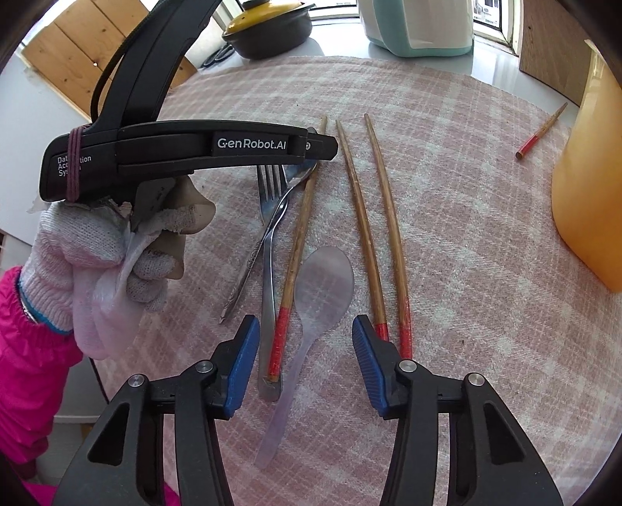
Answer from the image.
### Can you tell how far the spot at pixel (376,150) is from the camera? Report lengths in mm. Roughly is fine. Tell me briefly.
The spot at pixel (376,150) sits about 163 millimeters away.

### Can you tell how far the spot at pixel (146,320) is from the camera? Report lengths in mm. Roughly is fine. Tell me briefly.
The spot at pixel (146,320) sits about 189 millimeters away.

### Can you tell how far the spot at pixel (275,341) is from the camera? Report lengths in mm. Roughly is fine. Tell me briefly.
The spot at pixel (275,341) sits about 141 millimeters away.

